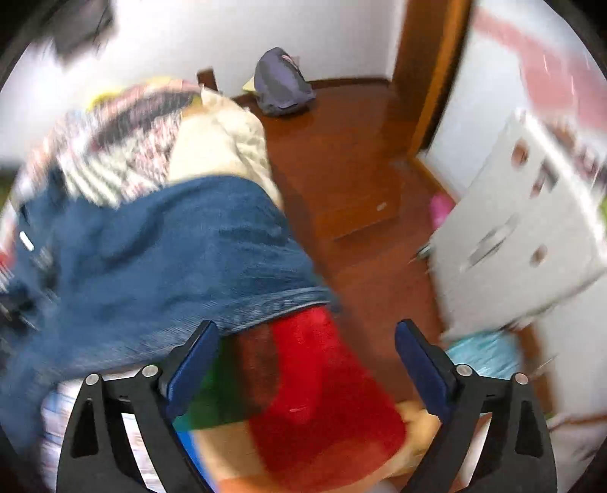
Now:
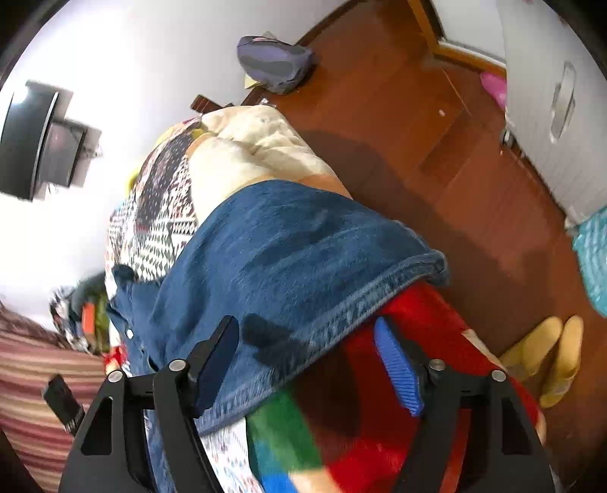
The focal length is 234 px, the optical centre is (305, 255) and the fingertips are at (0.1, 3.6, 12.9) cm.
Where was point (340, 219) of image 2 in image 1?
[286, 239]
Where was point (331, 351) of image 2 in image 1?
[259, 325]
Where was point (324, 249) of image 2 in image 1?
[275, 252]
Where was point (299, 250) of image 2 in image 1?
[257, 243]
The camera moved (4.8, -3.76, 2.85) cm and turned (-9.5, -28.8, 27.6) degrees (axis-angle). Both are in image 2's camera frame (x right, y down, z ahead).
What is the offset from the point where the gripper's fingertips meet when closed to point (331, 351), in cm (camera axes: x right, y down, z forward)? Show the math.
Same point in image 1: (259, 325)
Lens distortion: small
Without the rotation = (259, 325) rotated by (9.5, 28.8, -27.6) degrees = (405, 273)
Disparity in y = 273 - 351 = -78 px
Pixels from centre = 273 - 255 = 18 px
Depth = (focal length * move down - pixels from centre * move ahead) / disparity = (234 * (-3.76) - 18 * 2.85) / (-78) = (-879.84 - 51.3) / (-78) = -931.14 / (-78) = 11.9 cm
Right of the camera: about 1.4 cm
Down from the camera: about 5.2 cm
Offset = (right, down, depth) - fingertips = (1.4, 5.2, 11.9) - (0.1, 3.6, 12.9) = (1.3, 1.6, -1.0) cm
Between the fingers? maybe
